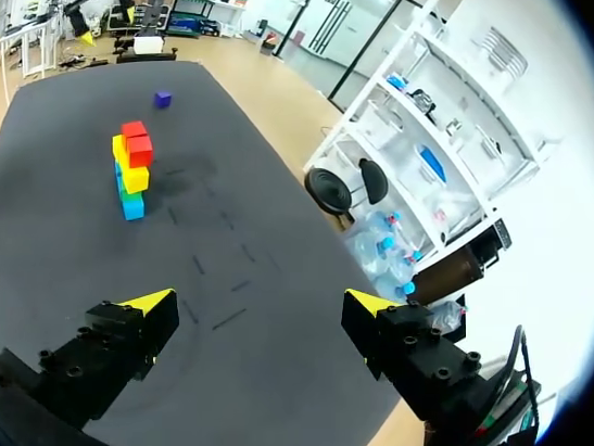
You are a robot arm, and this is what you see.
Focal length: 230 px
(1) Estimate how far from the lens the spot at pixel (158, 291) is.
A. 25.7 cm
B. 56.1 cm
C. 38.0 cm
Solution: A
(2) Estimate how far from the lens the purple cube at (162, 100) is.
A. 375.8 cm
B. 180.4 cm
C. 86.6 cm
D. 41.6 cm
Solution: D
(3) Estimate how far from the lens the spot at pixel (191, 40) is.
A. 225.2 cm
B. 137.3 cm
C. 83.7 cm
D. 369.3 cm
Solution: A
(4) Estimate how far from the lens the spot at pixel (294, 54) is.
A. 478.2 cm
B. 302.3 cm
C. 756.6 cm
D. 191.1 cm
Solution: B
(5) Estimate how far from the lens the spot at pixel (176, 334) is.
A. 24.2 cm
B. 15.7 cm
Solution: A
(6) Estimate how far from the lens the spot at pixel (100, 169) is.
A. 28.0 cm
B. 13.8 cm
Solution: A
